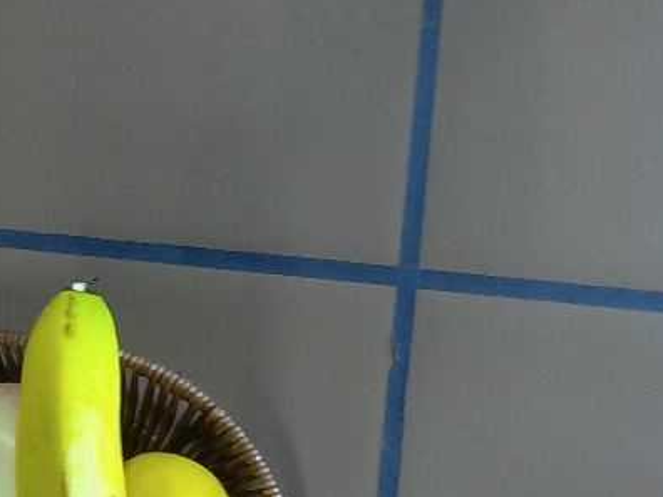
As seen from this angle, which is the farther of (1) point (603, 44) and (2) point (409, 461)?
(1) point (603, 44)

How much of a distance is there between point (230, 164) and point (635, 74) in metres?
0.206

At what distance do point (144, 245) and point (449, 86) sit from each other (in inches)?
6.84

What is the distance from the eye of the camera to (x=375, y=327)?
387mm

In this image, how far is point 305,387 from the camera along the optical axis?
383mm

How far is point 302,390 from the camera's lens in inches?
15.06

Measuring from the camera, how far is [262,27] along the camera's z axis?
1.326 ft

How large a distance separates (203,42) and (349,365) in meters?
0.182

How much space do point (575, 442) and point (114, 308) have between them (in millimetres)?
236

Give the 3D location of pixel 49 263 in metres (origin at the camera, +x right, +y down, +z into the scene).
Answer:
(-0.145, 0.008, 0.387)

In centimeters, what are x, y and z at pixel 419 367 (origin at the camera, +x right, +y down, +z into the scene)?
(4.3, 5.9, 38.5)

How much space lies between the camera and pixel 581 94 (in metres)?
0.402

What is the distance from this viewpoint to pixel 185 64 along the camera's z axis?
0.401 metres

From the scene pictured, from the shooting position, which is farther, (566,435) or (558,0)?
(558,0)

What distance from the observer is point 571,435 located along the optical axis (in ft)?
1.256

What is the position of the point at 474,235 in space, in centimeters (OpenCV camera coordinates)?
(7.0, -0.6, 39.3)

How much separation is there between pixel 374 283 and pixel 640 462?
0.501 ft

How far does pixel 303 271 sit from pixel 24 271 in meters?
0.144

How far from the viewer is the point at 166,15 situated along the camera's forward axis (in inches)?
15.91

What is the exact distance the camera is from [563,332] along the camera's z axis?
388 millimetres
